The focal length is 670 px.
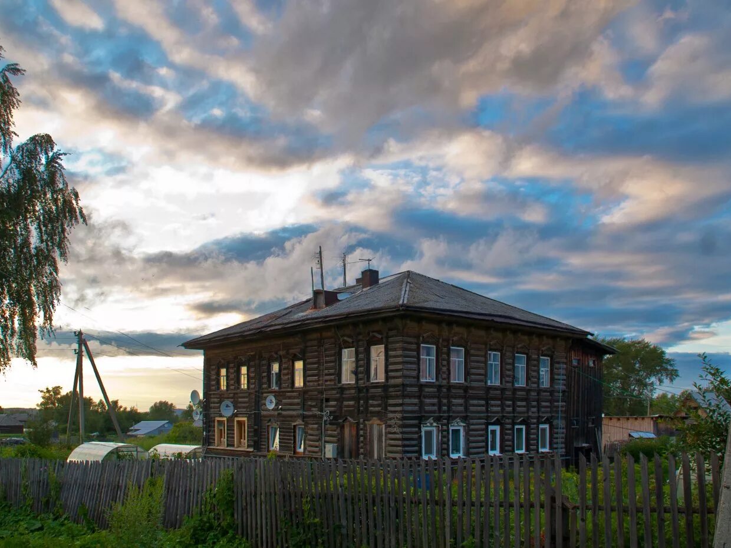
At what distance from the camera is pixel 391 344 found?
78.4 ft

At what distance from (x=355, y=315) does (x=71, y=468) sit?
1114 cm

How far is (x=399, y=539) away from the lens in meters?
9.19

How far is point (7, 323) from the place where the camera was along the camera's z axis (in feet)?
80.6

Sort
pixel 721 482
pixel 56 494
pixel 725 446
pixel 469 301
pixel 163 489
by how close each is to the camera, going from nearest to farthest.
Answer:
pixel 721 482
pixel 725 446
pixel 163 489
pixel 56 494
pixel 469 301

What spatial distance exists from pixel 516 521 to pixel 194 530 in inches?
264

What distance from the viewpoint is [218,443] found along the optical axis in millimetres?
34843

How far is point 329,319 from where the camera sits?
2566 centimetres

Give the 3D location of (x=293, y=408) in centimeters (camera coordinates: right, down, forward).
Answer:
(-313, 584, 2889)

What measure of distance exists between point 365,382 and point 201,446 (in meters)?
14.4

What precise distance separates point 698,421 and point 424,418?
16.9 metres

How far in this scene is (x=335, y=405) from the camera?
26.2 meters

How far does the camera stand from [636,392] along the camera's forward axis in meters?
79.8

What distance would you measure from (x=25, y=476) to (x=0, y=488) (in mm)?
1553

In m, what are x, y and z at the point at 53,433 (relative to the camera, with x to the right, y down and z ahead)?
(-20.69, 10.59, 44.28)

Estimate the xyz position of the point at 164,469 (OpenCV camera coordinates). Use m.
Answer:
(-4.11, 4.00, 13.65)

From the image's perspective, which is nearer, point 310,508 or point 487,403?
point 310,508

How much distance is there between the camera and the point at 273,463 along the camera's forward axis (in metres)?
11.3

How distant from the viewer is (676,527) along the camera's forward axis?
684cm

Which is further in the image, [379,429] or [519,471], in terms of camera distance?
[379,429]

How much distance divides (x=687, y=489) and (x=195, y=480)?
9.16 metres

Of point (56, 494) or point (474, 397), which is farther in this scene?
point (474, 397)

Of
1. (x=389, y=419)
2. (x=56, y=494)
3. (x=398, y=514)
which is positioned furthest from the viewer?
(x=389, y=419)
